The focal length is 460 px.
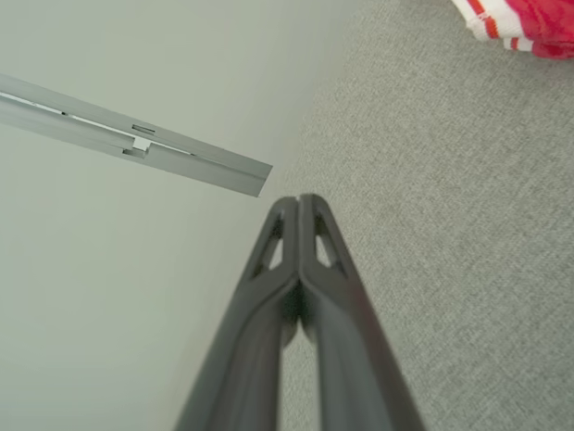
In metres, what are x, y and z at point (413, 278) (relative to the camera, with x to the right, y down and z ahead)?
(0.058, 0.029, 0.217)

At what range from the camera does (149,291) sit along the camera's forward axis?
90.5 cm

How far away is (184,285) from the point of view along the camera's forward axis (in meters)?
0.91

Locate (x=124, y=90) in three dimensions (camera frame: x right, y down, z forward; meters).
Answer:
(-0.246, -0.190, 0.678)

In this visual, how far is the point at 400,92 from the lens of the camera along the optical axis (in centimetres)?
26.6

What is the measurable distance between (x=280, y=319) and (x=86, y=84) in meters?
0.69

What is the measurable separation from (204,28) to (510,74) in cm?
54.3

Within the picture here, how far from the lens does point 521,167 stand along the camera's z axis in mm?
178

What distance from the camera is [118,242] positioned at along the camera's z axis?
827 mm

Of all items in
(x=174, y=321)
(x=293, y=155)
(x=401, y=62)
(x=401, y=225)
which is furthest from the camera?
(x=174, y=321)

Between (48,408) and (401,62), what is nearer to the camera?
(401,62)

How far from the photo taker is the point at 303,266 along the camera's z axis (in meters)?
0.08

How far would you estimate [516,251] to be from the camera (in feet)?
0.57

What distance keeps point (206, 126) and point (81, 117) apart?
0.19 metres

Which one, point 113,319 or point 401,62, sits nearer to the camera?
point 401,62

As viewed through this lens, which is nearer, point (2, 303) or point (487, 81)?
point (487, 81)

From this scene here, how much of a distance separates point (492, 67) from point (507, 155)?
1.85 inches

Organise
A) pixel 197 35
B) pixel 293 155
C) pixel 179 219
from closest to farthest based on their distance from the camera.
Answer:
pixel 293 155, pixel 197 35, pixel 179 219

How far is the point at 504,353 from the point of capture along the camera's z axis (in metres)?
0.17

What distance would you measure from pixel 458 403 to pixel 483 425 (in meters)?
0.01

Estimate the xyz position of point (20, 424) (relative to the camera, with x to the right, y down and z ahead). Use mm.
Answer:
(-604, 474, 1068)

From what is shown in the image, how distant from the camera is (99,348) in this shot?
0.97m
